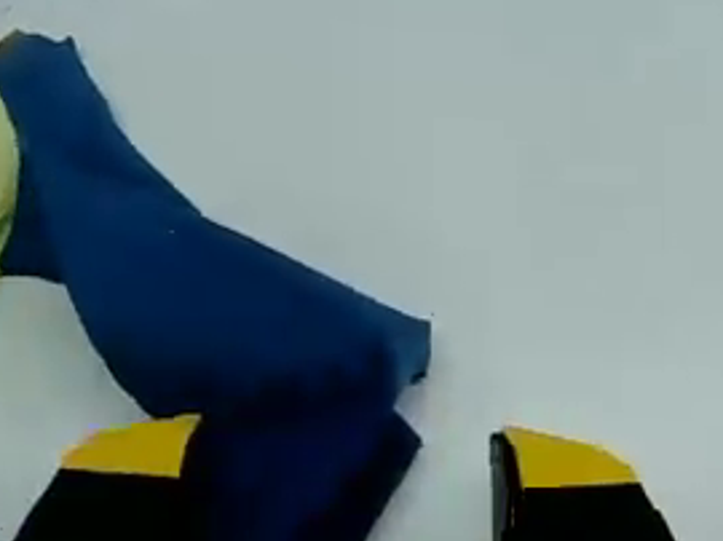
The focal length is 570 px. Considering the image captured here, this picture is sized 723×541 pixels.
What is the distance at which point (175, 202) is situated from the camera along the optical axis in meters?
0.20

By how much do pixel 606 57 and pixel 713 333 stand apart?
0.15 meters

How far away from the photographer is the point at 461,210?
19.7 cm

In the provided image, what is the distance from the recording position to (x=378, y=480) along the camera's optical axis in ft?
0.44

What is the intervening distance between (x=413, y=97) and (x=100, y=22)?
23.7 centimetres

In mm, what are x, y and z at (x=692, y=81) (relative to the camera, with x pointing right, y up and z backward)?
(159, 82, -224)

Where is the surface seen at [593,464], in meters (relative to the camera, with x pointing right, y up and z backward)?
(0.042, -0.037, -0.093)

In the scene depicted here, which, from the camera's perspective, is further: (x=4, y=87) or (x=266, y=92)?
(x=4, y=87)

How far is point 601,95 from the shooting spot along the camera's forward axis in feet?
0.74

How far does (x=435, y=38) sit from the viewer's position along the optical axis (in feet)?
0.86

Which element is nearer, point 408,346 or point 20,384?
point 408,346

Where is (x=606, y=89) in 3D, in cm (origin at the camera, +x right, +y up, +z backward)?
(11.1, 7.7, -22.7)

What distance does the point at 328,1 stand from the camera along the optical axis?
299 millimetres

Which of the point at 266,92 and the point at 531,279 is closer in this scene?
the point at 531,279

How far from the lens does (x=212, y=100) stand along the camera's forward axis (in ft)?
0.83

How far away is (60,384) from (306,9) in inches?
9.37

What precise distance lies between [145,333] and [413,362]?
0.241ft

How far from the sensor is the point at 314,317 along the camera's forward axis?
14.7 cm

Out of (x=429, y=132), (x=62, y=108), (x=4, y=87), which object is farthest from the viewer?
(x=4, y=87)

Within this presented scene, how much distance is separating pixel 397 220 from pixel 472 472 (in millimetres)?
92

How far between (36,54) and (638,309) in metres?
0.35

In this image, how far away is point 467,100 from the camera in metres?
0.23

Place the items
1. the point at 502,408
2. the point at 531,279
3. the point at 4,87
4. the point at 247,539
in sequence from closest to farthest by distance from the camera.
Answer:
the point at 247,539, the point at 502,408, the point at 531,279, the point at 4,87
